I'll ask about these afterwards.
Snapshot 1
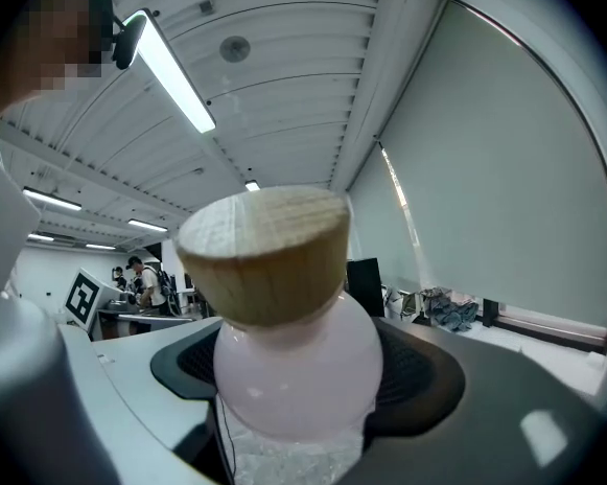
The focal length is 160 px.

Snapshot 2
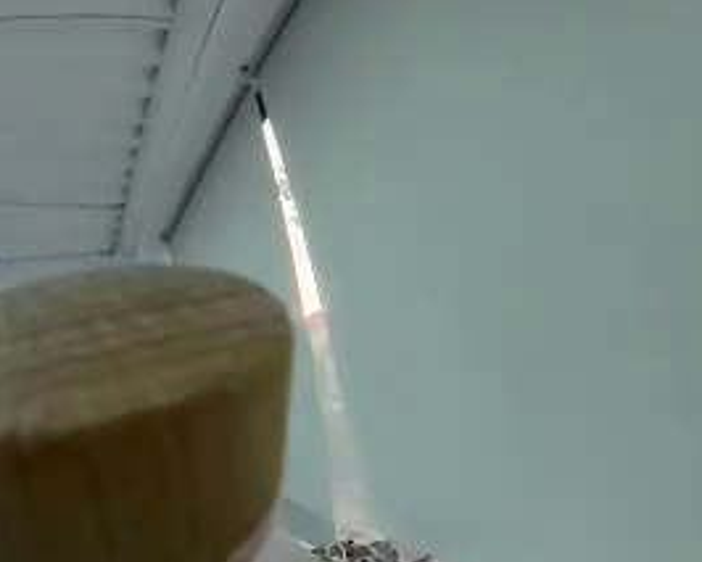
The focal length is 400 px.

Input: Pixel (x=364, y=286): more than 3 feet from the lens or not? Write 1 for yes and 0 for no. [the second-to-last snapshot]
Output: 1
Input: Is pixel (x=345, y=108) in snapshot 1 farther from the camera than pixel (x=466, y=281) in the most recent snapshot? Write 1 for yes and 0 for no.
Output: 1
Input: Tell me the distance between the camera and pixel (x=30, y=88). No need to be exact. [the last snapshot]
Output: 5 feet.
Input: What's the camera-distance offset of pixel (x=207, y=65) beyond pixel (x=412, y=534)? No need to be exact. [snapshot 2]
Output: 2 feet.
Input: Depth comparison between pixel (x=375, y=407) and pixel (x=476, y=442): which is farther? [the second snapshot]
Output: Pixel (x=375, y=407).
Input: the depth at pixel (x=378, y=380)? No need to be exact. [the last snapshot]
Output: 4 feet.
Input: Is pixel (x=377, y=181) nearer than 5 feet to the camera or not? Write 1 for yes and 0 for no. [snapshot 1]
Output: 0
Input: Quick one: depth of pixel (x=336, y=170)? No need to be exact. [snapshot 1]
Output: 10 feet.
